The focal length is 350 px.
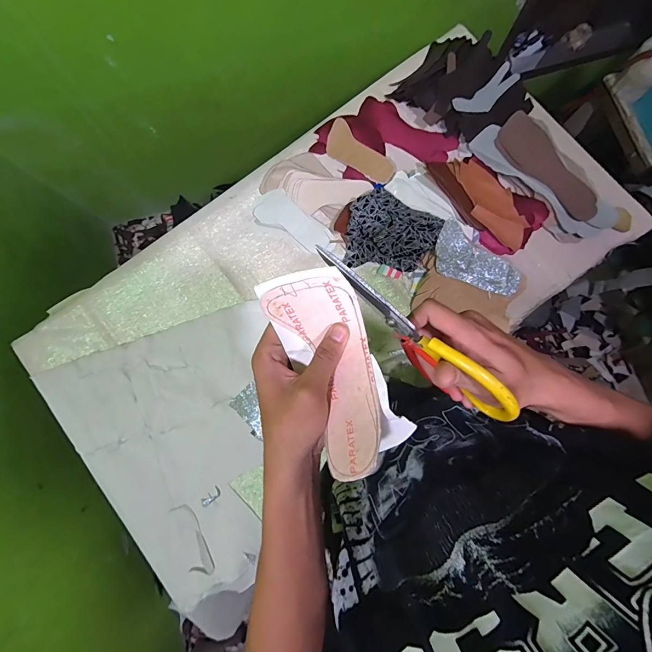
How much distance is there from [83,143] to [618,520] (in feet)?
4.758

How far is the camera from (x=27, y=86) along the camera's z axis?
827 millimetres

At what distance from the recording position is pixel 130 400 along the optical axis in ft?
2.311

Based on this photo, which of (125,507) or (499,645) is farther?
(125,507)

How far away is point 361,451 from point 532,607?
123 millimetres

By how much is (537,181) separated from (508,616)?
2.484 ft

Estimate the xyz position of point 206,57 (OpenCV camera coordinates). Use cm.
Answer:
(-32.1, -72.0, 90.9)

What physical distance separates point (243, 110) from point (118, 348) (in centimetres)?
87.1

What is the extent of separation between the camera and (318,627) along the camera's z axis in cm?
31.0

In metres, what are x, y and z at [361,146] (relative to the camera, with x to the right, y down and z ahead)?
(0.074, -0.381, 0.726)

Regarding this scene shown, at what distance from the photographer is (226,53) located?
3.005 ft

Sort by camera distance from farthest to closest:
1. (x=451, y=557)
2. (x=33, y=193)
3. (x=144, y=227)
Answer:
1. (x=144, y=227)
2. (x=33, y=193)
3. (x=451, y=557)

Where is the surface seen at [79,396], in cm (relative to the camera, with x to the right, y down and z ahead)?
(-48.3, 13.7, 69.6)

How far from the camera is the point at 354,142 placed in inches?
28.62

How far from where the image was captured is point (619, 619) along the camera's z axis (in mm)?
181

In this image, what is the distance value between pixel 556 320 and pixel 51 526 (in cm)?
182.5

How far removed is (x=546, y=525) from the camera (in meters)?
0.248

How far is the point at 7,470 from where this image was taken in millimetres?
842

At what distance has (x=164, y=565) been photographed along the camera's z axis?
66.0cm

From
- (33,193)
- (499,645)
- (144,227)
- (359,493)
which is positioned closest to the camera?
(499,645)

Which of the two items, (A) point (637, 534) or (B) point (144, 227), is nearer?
(A) point (637, 534)

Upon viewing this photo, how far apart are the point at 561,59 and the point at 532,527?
1871 mm

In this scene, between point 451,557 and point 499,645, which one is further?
point 451,557
